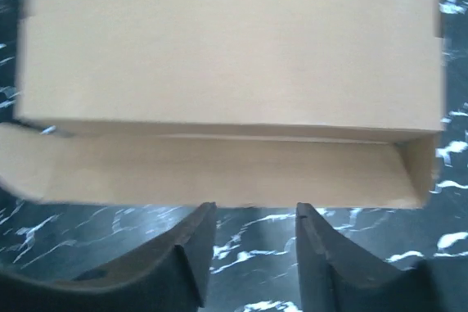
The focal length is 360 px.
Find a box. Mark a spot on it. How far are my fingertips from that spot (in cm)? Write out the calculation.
Where the fingertips would meet: at (253, 210), depth ≈ 14.9 cm
Box: at (239, 83), depth ≈ 21.5 cm
Forward = object depth − fingertip depth = 21.5 − 14.9 = 6.6 cm
Right of the fingertips ≈ -1.2 cm
Down from the fingertips ≈ -6.9 cm
Total distance = √(forward² + right² + down²) = √(6.6² + (-1.2)² + (-6.9)²) = 9.6 cm
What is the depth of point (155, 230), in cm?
26.9
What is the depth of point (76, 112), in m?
0.208
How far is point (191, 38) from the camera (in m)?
0.215
